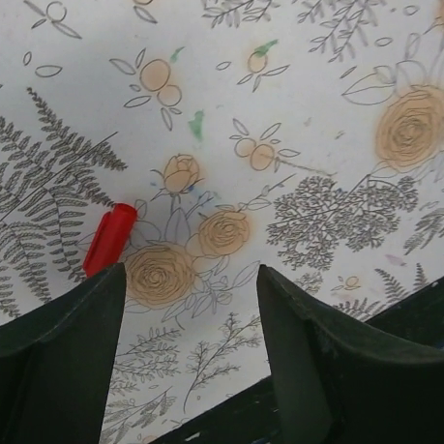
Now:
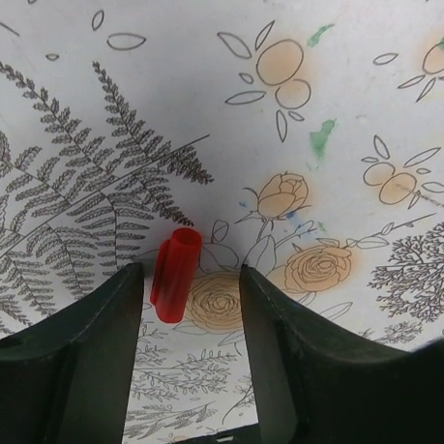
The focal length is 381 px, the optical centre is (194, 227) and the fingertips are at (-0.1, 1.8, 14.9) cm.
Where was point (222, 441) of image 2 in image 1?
[191, 439]
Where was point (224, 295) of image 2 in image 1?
[156, 268]
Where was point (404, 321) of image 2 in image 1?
[306, 273]
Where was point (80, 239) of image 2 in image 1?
[31, 231]
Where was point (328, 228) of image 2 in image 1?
[222, 196]
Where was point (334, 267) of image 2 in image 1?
[236, 230]
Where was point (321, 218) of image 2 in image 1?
[214, 187]
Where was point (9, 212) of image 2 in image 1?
out of view
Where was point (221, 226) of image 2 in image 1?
[140, 205]
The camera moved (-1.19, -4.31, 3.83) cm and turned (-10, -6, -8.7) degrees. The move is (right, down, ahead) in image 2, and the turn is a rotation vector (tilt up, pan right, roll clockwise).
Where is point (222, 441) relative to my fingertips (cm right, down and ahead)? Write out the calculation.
Match in image 1: (191, 439)
Lens distortion: small
With the camera's turn undone = (191, 439) rotated by (10, 6, 8.7) degrees = (205, 359)
Shift in y = 359 - 441 = -82 px
Pixels from centre = 359 - 227 = 132 px
Depth = (focal length × move down - pixels from centre × move ahead) / shift = (381 × (-4.31) - 132 × 3.83) / (-82) = (-1642.11 - 505.56) / (-82) = -2147.67 / (-82) = 26.2 cm
Right of the camera ≈ 2.0 cm
Down from the camera ≈ 14.9 cm
Offset = (right, down, depth) - fingertips = (2.0, 14.9, 26.2) - (-0.1, 1.8, 14.9) = (2.1, 13.1, 11.3) cm
Would closing now pinch that exact spot? no
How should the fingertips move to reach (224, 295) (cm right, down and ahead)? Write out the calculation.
Match in image 1: (156, 268)
Lens distortion: small
With the camera's turn undone = (156, 268) rotated by (10, 6, 8.7) degrees = (195, 198)
Shift in y = 198 - 295 = -97 px
Pixels from centre = 198 - 227 = -29 px
Depth = (focal length × move down - pixels from centre × move ahead) / shift = (381 × (-4.31) - (-29) × 3.83) / (-97) = (-1642.11 - (-111.07)) / (-97) = -1531.04 / (-97) = 15.8 cm
Right of the camera = (x - centre x) × depth / focal length = (224 - 194) × 15.8 / 381 = 1.2 cm
Down from the camera = (y - centre y) × depth / focal length = (295 - 227) × 15.8 / 381 = 2.8 cm
Offset = (right, down, depth) - fingertips = (1.2, 2.8, 15.8) - (-0.1, 1.8, 14.9) = (1.3, 1.0, 0.9) cm
Would closing now pinch that exact spot? maybe
